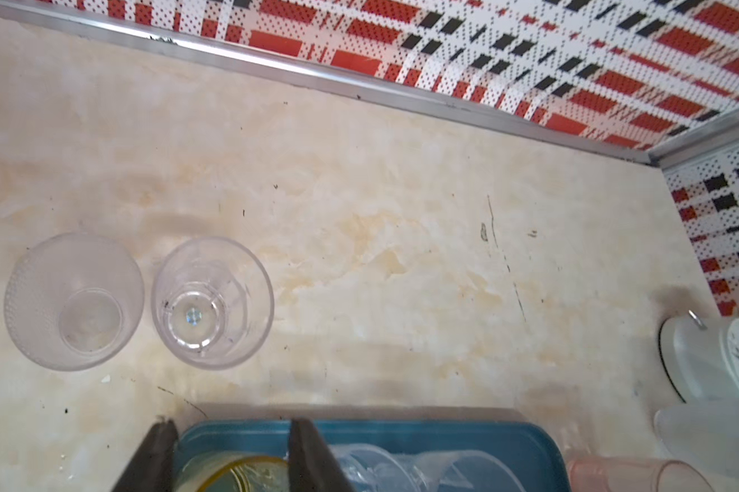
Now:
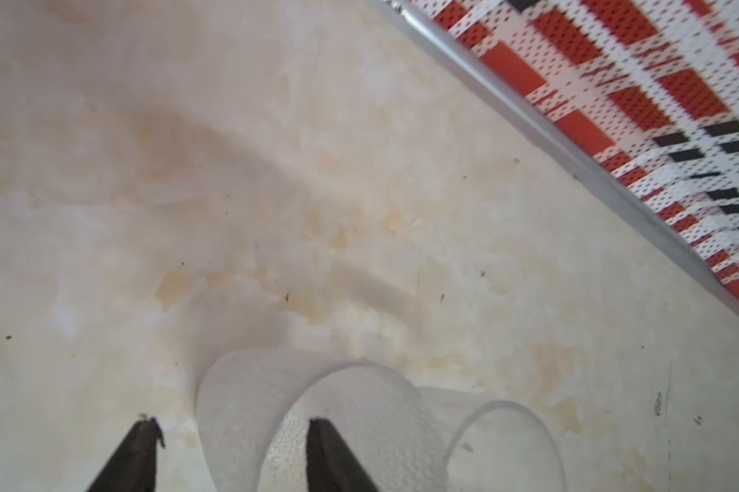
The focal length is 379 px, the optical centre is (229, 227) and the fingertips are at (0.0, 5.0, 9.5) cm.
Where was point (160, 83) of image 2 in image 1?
out of view
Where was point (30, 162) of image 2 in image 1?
out of view
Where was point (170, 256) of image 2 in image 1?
[17, 246]
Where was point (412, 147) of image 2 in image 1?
[191, 123]
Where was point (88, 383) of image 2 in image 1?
out of view
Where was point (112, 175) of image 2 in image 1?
out of view
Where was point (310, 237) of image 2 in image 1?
[121, 205]
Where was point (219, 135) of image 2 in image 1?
[36, 164]
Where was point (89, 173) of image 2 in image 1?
out of view
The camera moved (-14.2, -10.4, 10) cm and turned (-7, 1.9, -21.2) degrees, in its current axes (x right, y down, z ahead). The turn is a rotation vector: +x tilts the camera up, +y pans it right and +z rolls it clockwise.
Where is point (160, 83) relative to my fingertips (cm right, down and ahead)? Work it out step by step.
Same point in image 1: out of view, so can't triangulate
Depth ≈ 21.5 cm
Right of the camera ≈ -4.0 cm
Down from the camera ≈ -7.7 cm
From the fingertips = (right, down, depth) - fingertips = (-4.0, -7.7, 21.5) - (0.0, 5.0, 9.5) = (-4.0, -12.7, 12.0) cm
Between the fingers? no
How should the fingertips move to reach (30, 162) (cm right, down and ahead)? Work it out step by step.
Same point in image 1: out of view, so can't triangulate
Depth ≈ 18.6 cm
Right of the camera ≈ -9.8 cm
Down from the camera ≈ -3.0 cm
From the fingertips = (right, down, depth) - fingertips = (-9.8, -3.0, 18.6) - (0.0, 5.0, 9.5) = (-9.8, -8.0, 9.1) cm
Between the fingers? no
